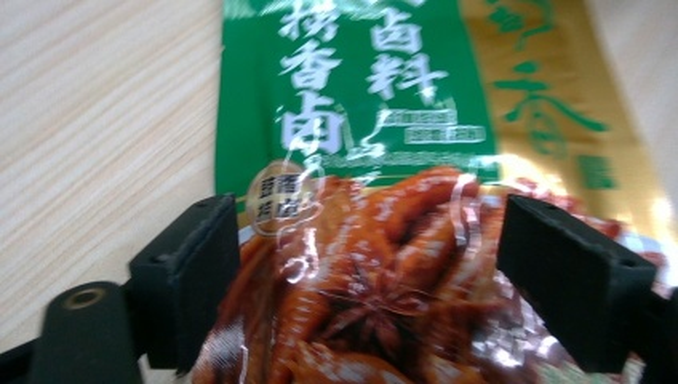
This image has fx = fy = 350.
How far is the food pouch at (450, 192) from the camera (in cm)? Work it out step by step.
True span ≈ 15.7 cm
Endpoints: (235, 192), (662, 192)
Apparent span = 662 - 235 = 427 px
Depth = focal length * true span / apparent span = 350 * 15.7 / 427 = 12.9 cm
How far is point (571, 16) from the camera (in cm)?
15.6
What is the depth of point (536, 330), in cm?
9.5
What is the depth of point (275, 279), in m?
0.110
